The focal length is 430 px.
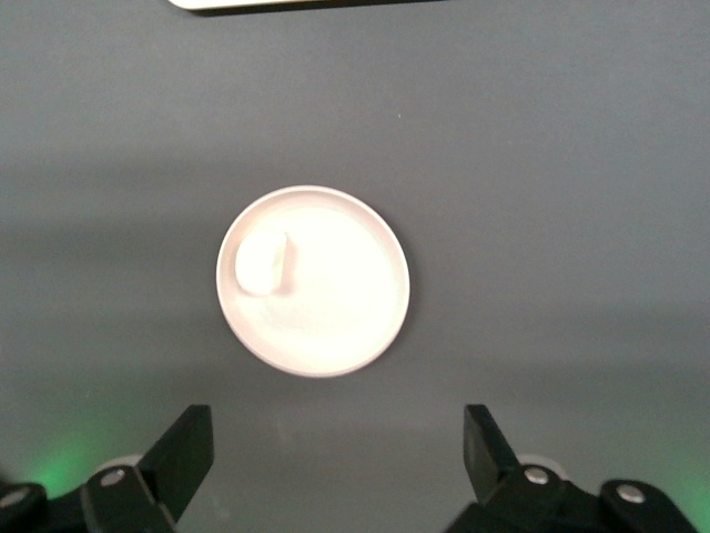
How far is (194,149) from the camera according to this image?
43.4cm

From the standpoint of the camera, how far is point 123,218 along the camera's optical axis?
1.496ft

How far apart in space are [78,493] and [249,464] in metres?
0.44

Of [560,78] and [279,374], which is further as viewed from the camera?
[279,374]

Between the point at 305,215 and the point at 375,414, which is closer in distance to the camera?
the point at 305,215

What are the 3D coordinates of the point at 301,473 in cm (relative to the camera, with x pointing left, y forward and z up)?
(6.7, 50.7, -24.4)

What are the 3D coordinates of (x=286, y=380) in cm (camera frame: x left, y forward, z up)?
(8.0, 48.3, -12.6)

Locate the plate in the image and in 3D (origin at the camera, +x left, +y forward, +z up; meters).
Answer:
(334,323), at (0.024, 0.449, -0.058)

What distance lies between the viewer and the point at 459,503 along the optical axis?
496mm

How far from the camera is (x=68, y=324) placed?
49.1 cm

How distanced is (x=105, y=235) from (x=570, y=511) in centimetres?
49.5

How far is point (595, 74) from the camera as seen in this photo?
15.14 inches

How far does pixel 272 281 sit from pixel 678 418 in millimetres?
449

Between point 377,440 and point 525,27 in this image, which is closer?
point 525,27

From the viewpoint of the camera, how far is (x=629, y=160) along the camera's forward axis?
39.8cm

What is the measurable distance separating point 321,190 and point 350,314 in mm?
131

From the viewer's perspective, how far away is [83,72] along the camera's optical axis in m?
0.42

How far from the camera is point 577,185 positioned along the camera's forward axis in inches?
16.05
